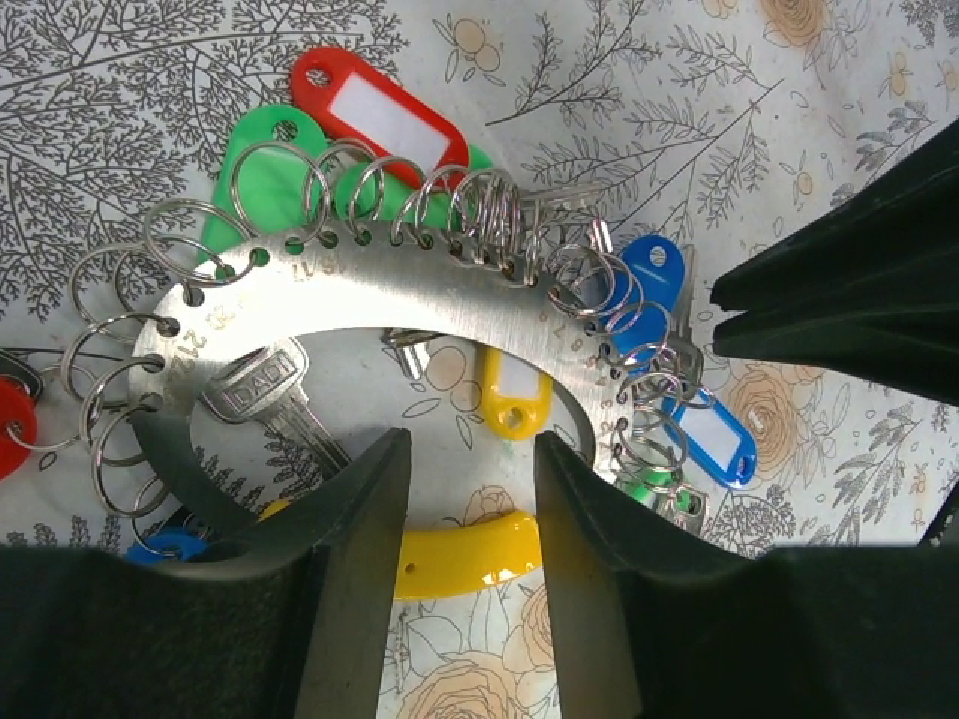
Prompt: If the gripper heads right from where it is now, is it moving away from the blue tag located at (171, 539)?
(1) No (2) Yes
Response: (2) Yes

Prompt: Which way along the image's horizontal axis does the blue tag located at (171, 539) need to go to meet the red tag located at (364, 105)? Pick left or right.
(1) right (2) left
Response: (1) right

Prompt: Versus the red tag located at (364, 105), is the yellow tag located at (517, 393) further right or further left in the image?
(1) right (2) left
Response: (1) right

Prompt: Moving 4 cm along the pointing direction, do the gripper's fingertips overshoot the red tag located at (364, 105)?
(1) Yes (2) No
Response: (2) No

